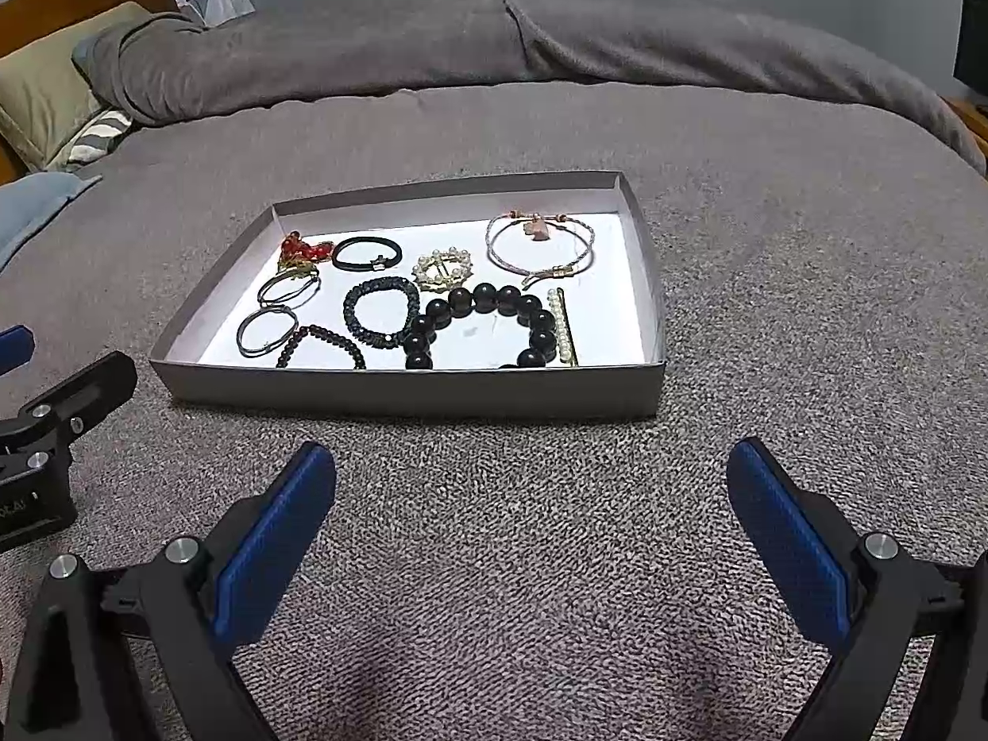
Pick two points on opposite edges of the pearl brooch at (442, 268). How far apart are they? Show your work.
Actual span ≈ 4.2 cm
Opposite edges: (413, 280), (471, 258)
Span in the image = √((471 − 413)² + (280 − 258)²) = 62 px
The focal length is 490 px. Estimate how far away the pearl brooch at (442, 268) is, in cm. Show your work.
Depth = focal length × actual span / span in the image = 490 × 4.2 / 62 = 33.2 cm
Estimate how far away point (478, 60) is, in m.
0.671
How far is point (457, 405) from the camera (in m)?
0.222
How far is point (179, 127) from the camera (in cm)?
75.3
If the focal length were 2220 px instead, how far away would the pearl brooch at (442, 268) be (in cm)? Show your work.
Depth = focal length × actual span / span in the image = 2220 × 4.2 / 62 = 150.4 cm
